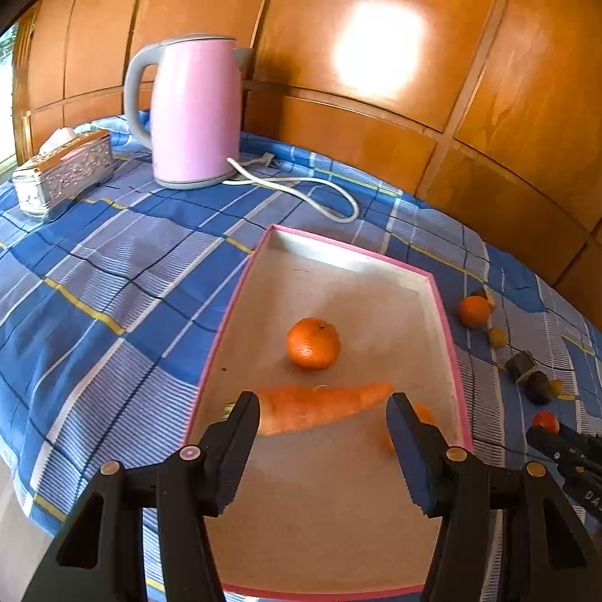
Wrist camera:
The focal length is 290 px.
Prompt: Give your best guess for how wide the orange located at <312, 343> is.
1: 80 millimetres
2: 17 millimetres
3: 37 millimetres
Response: 3

